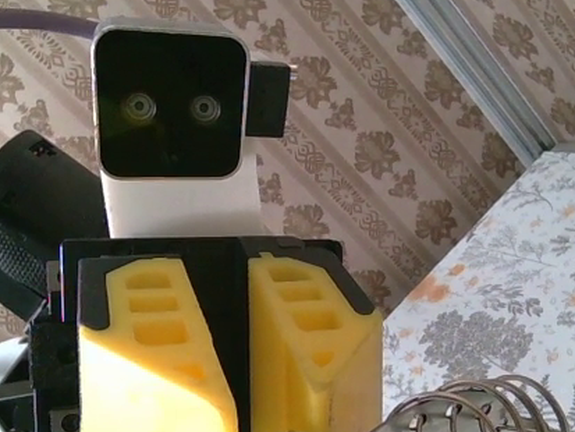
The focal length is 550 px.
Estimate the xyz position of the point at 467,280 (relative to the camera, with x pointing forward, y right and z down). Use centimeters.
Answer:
(66.8, 22.1, 8.0)

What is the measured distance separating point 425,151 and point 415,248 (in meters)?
0.142

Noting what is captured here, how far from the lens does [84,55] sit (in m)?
0.667

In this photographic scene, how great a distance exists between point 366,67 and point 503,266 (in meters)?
0.319

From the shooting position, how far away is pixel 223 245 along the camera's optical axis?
0.164 metres

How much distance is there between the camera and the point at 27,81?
656 mm

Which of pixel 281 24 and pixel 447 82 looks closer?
pixel 281 24

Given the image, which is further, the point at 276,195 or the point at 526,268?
the point at 276,195

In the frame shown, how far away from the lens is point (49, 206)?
0.223 metres

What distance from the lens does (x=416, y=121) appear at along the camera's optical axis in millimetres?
778

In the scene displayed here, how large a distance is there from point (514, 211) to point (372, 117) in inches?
8.86

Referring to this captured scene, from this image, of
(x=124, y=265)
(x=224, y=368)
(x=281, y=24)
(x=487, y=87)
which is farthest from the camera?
(x=487, y=87)

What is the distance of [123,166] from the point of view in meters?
0.157

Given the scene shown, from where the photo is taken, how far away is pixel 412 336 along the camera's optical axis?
2.175ft

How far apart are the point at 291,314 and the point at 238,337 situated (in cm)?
4.6

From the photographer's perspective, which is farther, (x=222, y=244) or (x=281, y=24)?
(x=281, y=24)

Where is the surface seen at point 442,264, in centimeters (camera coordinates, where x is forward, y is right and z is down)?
(73.7, 20.9, 6.6)

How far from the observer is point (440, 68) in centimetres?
77.4

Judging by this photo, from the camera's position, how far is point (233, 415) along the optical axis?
0.090 metres

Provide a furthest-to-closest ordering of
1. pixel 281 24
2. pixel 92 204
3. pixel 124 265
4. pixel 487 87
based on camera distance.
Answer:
pixel 487 87 > pixel 281 24 > pixel 92 204 > pixel 124 265

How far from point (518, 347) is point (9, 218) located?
475mm

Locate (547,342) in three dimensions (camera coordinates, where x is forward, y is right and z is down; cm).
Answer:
(50.4, 24.4, 11.8)

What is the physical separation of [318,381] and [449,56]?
2.443 feet
